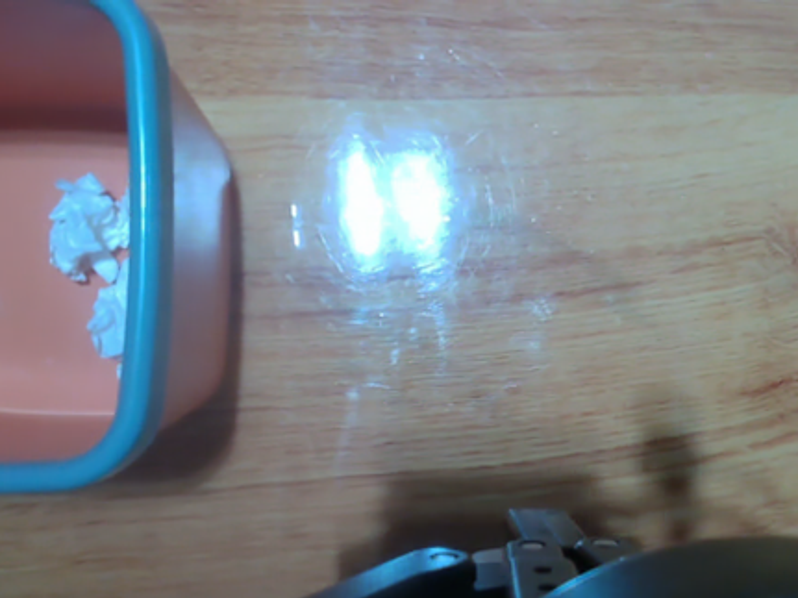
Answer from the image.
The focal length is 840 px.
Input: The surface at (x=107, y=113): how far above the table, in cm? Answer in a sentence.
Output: It's 1.7 centimeters up.
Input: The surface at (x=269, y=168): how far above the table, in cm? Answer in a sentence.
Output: Its height is 0.0 centimeters.
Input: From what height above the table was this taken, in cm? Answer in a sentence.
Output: The camera is at 39.7 centimeters.
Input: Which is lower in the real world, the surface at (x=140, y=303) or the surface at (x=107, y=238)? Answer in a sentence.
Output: It's the surface at (x=107, y=238).
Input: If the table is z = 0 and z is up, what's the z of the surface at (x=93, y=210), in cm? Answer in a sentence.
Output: Its height is 3.2 centimeters.
